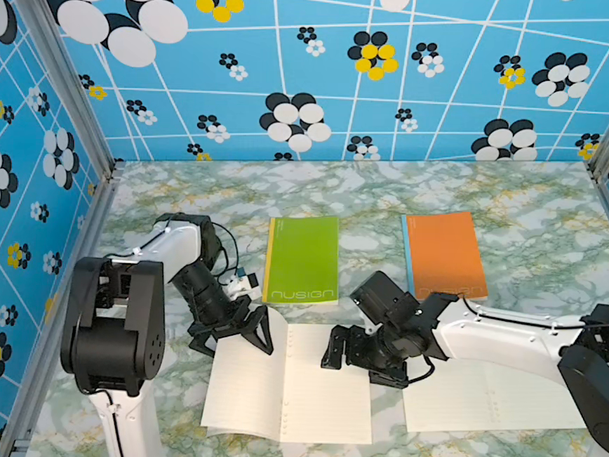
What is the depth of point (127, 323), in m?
0.54
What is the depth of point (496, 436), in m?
0.84
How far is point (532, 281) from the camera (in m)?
1.03
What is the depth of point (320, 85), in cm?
111.0
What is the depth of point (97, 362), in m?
0.54
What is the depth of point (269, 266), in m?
1.05
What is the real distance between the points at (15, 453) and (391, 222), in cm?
80.4
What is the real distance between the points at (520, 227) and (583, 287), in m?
0.17
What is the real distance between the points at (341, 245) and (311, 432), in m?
0.38
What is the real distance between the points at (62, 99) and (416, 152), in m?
0.79
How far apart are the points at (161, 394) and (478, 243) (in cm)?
67.8
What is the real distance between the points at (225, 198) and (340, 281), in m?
0.34
